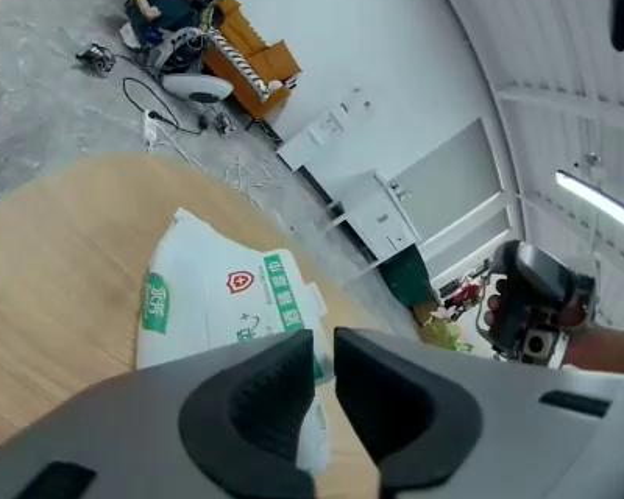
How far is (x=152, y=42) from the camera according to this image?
1002 millimetres

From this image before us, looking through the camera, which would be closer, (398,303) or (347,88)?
(347,88)

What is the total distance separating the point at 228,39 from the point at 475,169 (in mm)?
3855

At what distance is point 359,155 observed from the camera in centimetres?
290.5

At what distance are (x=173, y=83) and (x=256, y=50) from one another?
1.376m

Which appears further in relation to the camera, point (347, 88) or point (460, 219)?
point (460, 219)

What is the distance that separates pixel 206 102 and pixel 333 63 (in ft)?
5.844

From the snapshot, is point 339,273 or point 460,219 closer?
point 339,273

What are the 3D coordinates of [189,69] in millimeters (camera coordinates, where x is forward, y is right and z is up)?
(1308, -904, 1264)

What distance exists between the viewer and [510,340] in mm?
207

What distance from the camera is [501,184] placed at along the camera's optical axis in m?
3.361

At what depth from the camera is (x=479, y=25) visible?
1.696 m

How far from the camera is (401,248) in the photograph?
328.1 cm

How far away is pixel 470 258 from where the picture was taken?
441.6cm

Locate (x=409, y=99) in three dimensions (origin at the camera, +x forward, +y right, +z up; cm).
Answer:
(247.2, 122.7, 188.4)

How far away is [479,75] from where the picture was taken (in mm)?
2246

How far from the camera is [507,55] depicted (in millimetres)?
1736

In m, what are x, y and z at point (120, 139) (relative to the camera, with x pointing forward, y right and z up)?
(0.757, -0.790, 0.425)

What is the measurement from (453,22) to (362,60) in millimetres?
1349

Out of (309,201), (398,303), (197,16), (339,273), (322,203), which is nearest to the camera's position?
(197,16)

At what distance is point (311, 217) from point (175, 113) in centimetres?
149.4

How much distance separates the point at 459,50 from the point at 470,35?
0.270 metres

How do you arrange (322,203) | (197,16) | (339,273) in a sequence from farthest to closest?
(322,203) > (339,273) > (197,16)
